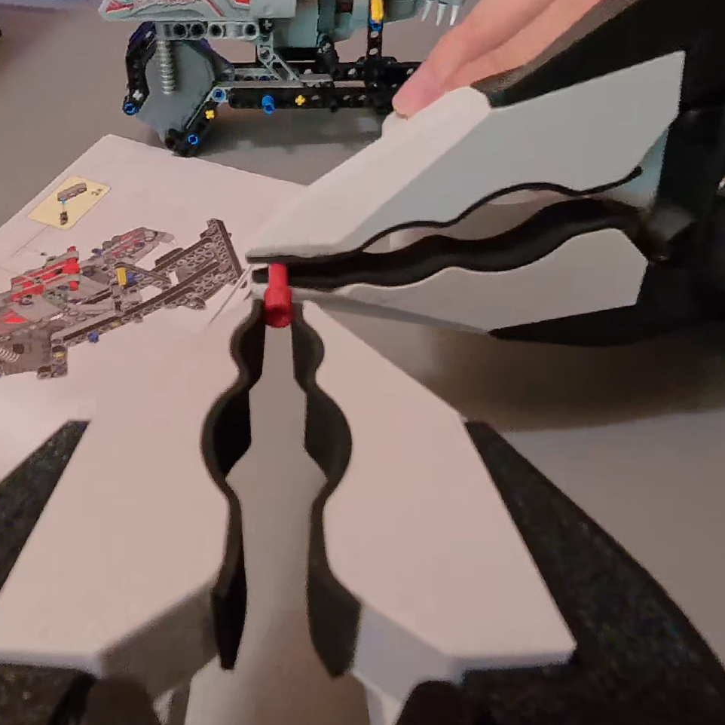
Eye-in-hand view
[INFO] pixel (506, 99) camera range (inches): 5.3
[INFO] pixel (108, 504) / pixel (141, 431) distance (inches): 0.6
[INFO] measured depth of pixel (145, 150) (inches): 12.2
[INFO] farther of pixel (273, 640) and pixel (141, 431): pixel (273, 640)
